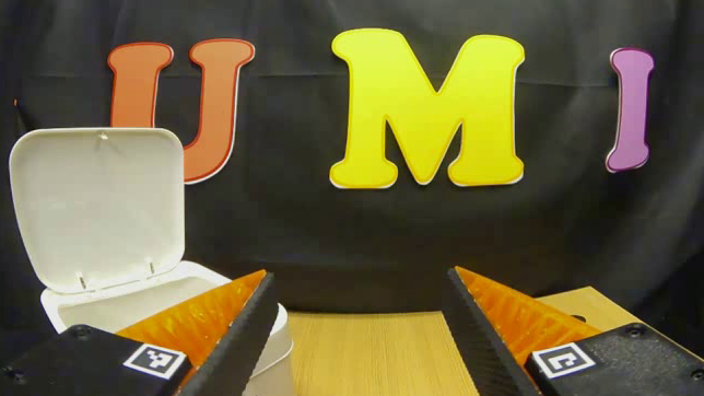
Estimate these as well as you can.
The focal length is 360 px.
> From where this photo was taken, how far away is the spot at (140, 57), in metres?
0.538 metres
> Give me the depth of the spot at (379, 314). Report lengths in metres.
0.724 metres
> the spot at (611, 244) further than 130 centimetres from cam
no
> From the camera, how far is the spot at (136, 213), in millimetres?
322 millimetres
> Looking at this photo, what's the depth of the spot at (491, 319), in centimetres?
10.5 centimetres
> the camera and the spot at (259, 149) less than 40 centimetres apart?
no
